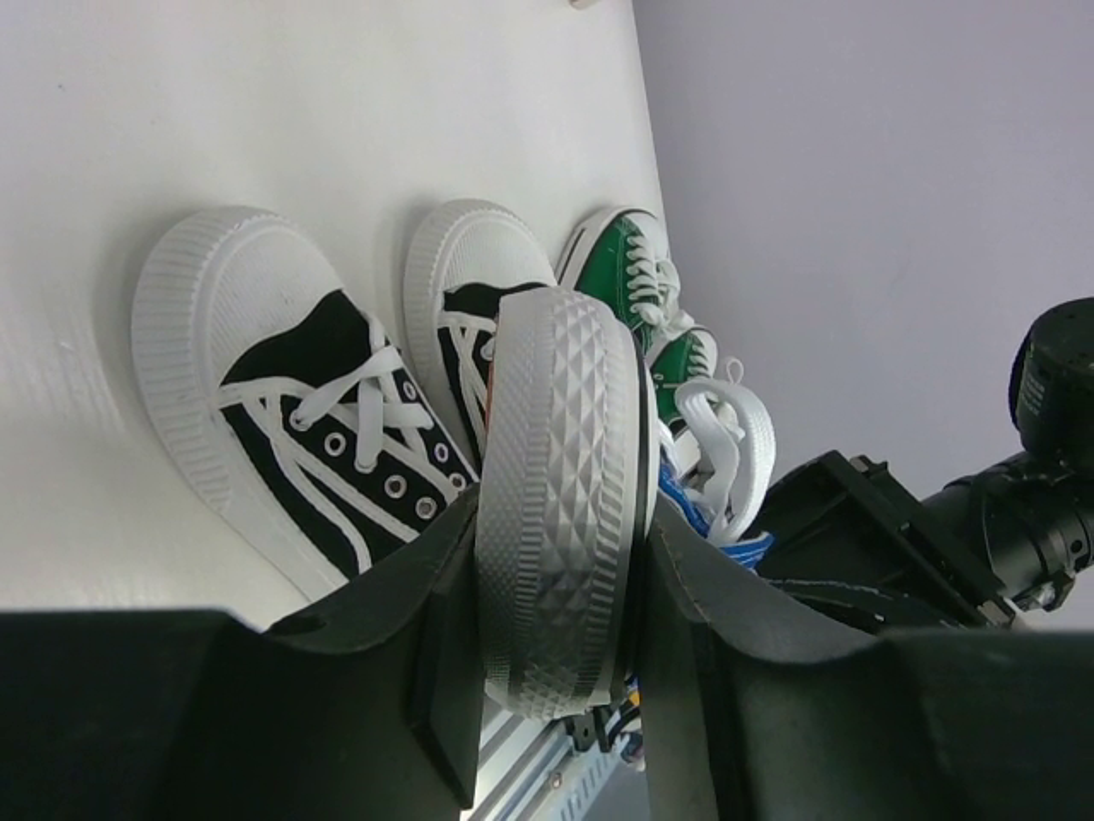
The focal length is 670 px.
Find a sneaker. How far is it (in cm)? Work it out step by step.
Pixel: (291, 414)
Opposite edges: (175, 462), (380, 326)
Size in pixels = sqrt((380 - 175)**2 + (462 - 326)**2) = 246 px
Real size ~ 9.4 cm
Distance = focal length * real size / size in pixels = 670 * 9.4 / 246 = 25.6 cm
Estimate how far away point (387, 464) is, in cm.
27.0
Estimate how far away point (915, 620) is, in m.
0.234
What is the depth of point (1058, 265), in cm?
58.8
